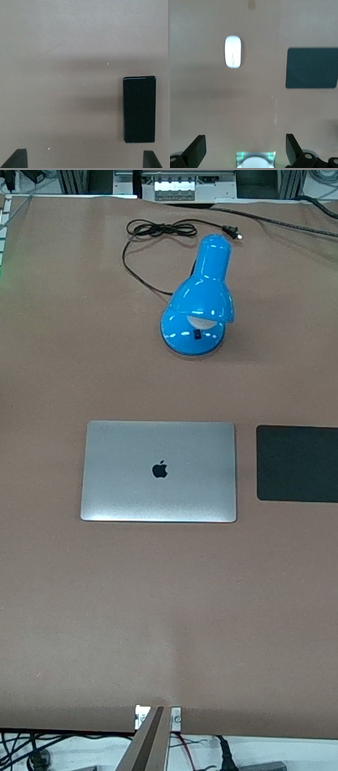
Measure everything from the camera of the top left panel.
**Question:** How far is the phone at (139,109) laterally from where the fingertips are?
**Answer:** right 10.3 centimetres

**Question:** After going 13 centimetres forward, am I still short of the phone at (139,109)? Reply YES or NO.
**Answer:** YES

